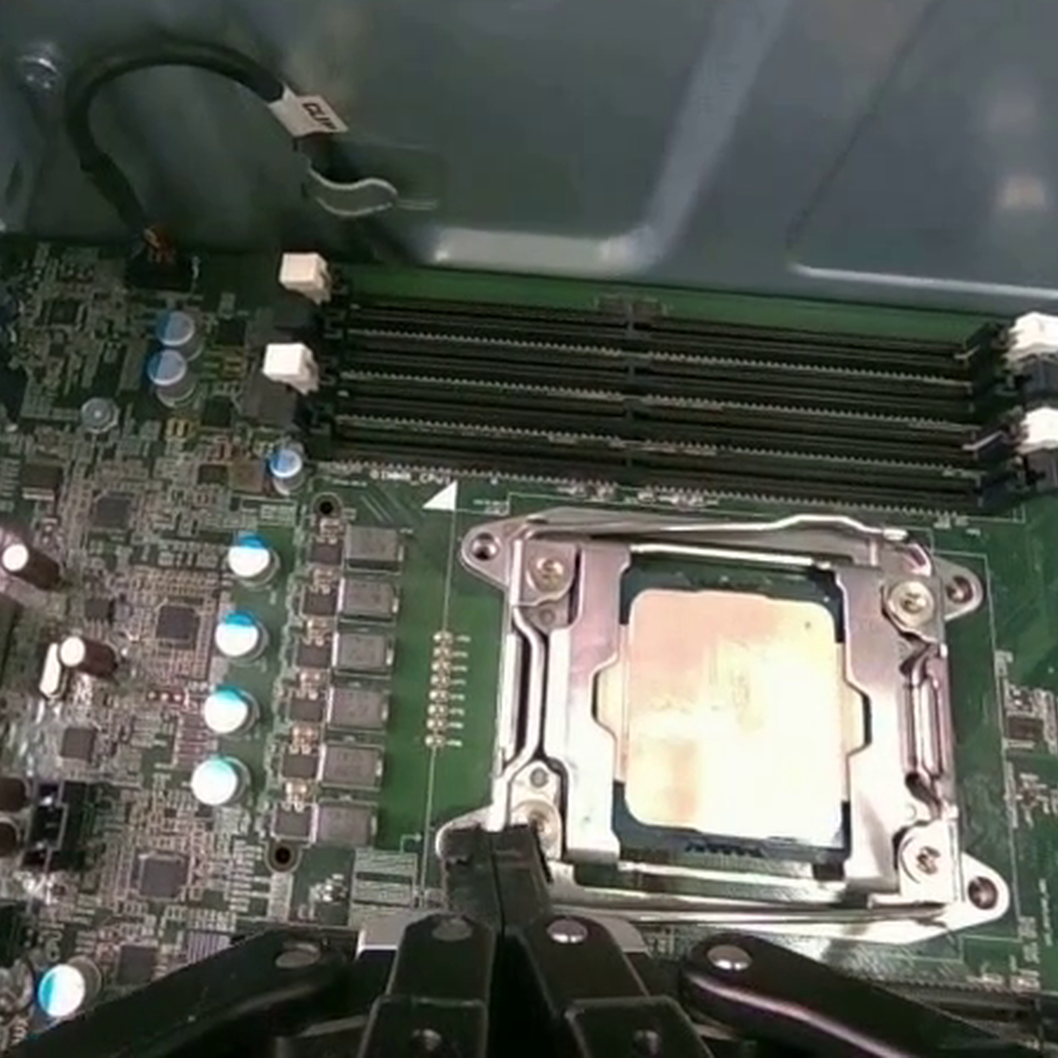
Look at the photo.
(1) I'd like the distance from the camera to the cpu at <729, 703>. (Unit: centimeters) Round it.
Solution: ~17cm
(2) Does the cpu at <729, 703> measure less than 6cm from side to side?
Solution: Yes
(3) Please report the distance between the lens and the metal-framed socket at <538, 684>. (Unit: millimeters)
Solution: ~173mm
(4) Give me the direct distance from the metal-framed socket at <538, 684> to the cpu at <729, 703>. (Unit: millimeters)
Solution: ~35mm
